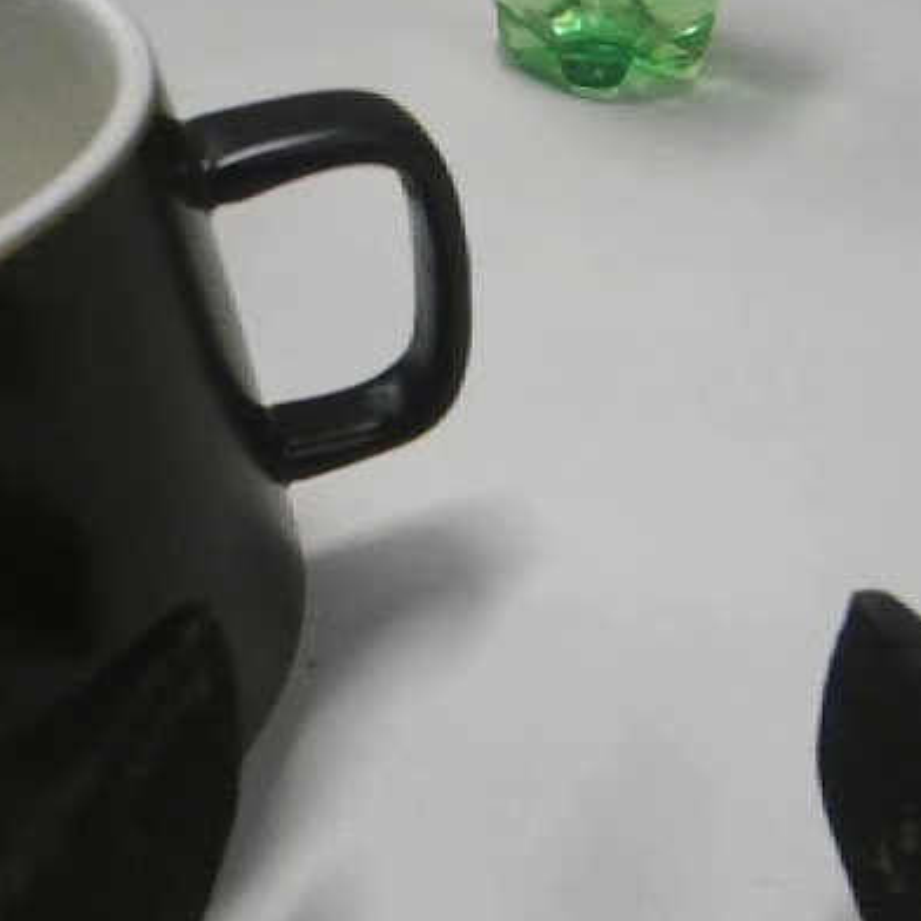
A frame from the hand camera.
Checking alignment with the mug: does the arm go left or right?
Left
How far is the bottle from where the fingertips are?
22.6 centimetres
Looking through the wrist camera, do I go up or down to face the mug head-on?
Up
